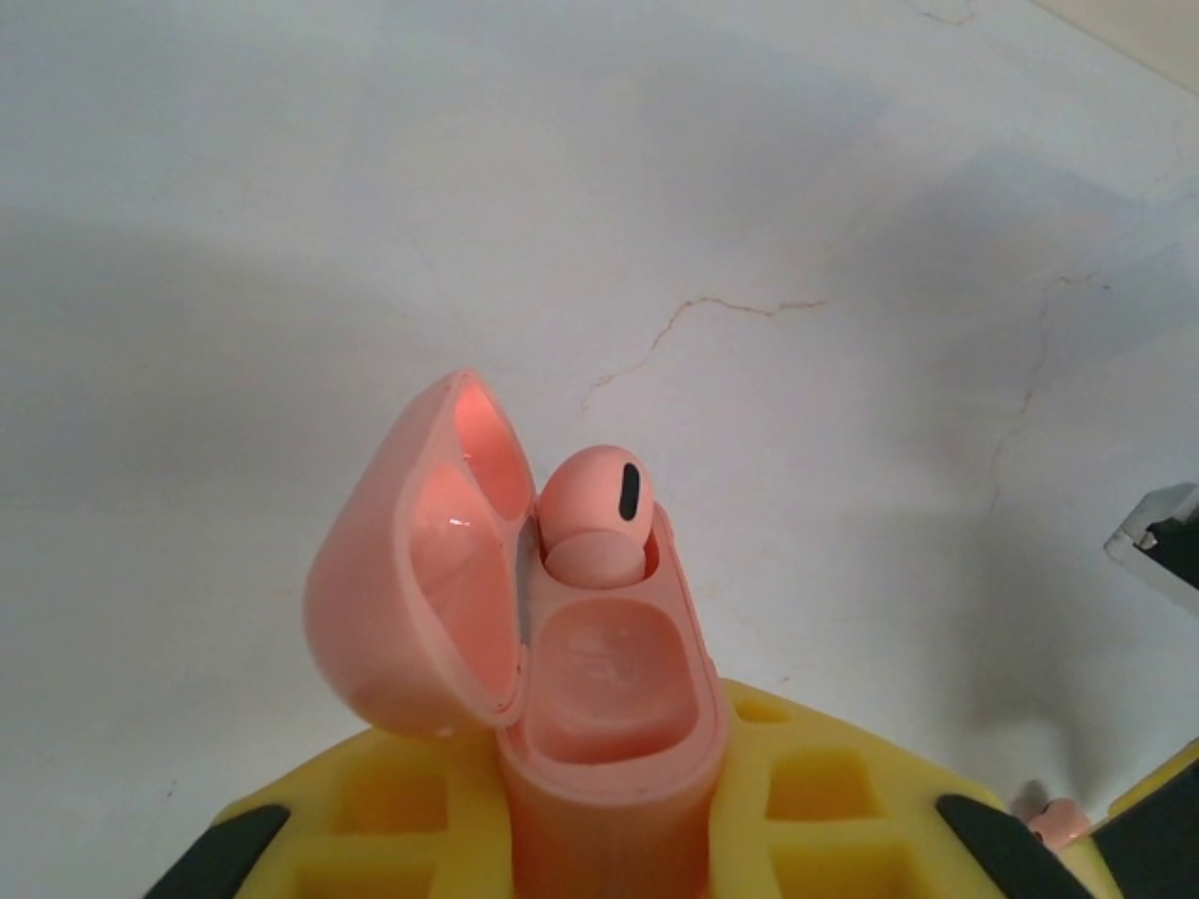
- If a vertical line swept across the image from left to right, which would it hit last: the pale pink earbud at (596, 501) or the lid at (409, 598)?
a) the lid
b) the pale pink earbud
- b
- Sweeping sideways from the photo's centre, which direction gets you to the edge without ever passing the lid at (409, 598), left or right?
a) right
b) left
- a
